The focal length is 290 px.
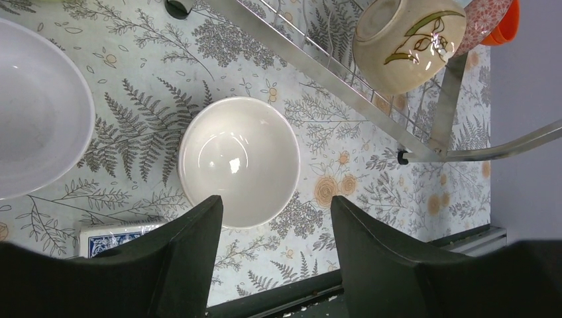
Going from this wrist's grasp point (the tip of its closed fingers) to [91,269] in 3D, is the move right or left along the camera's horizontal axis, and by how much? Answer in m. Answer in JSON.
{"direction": "left", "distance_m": 0.029}

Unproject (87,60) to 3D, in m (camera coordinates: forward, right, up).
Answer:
(0.235, -0.163, 0.085)

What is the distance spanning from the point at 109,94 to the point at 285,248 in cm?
24.5

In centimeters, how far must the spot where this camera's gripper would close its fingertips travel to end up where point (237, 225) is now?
10.8

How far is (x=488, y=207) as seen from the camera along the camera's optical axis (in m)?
0.632

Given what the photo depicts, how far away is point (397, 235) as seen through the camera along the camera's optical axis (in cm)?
9.0

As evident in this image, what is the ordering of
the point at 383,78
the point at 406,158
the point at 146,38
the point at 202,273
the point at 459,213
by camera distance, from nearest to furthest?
the point at 202,273 → the point at 146,38 → the point at 383,78 → the point at 406,158 → the point at 459,213

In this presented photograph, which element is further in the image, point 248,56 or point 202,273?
point 248,56

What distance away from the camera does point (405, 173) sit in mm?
468

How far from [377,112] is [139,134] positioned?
0.249 metres

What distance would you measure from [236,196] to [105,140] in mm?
131

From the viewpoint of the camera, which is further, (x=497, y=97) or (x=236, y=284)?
(x=497, y=97)

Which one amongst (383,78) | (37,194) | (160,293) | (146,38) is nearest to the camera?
(160,293)

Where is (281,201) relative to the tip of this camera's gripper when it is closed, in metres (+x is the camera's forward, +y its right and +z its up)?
(0.120, 0.002, -0.019)

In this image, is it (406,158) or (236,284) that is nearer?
(236,284)

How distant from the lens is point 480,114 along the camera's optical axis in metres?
0.608

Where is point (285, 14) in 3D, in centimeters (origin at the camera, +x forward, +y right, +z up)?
(34.0, 0.4, 17.6)

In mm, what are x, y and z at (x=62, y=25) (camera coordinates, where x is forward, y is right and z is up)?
(226, -176, 110)

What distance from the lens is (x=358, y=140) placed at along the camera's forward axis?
0.408 m

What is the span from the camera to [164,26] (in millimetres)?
267

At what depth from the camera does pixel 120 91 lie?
248 mm

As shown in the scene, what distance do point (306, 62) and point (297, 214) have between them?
17.9 cm

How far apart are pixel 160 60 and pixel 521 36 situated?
0.771 m

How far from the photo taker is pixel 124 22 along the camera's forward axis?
0.818ft

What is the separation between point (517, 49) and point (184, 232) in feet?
2.743

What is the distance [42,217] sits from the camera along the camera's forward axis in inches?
8.67

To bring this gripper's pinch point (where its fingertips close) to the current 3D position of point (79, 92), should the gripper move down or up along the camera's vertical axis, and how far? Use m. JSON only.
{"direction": "up", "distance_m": 0.067}
